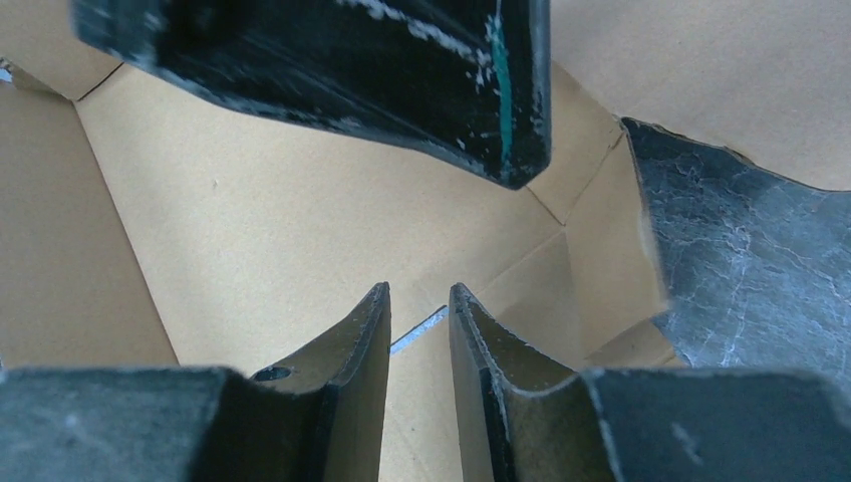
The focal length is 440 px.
Question: Operator check: the cardboard seen at column 78, row 311 left or right of TCP?
Answer: Left.

Question: How deep is the cardboard seen at column 78, row 311 relative to the fingertips, in the gripper's pointing direction, in millimeters?
Answer: 15 millimetres.

Question: left/right distance from the fingertips to the box seen at column 246, row 218
Report lengths in millimeters.
Answer: Left: 88 millimetres.

Question: Give the along-axis distance from the fingertip plane to the box seen at column 246, row 218. Report lengths in millimeters.
Answer: 67 millimetres.

